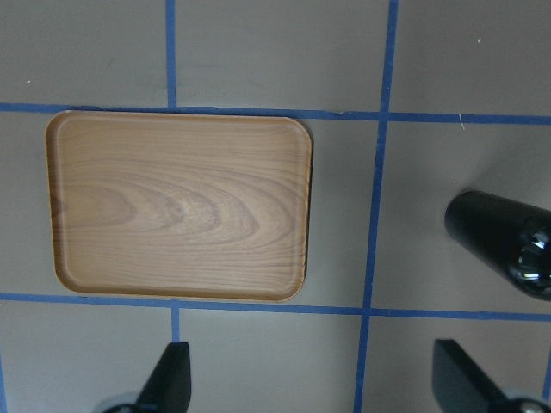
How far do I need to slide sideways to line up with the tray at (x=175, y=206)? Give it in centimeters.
13.5cm left
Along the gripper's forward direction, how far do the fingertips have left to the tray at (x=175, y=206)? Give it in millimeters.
320mm
